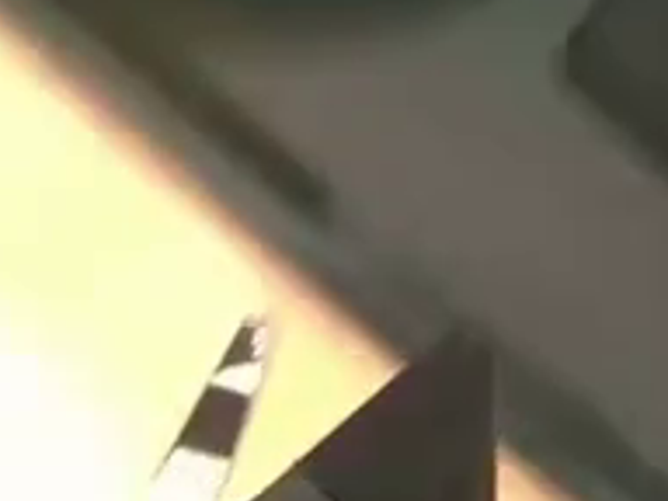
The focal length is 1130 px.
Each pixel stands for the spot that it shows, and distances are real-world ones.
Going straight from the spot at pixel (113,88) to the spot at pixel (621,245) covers 12.8 cm.
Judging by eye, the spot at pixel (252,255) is 27.3 cm from the camera.
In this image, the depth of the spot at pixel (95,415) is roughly 27.1 cm.
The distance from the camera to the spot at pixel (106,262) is 27.3 cm.
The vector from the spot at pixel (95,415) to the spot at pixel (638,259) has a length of 13.4 cm.
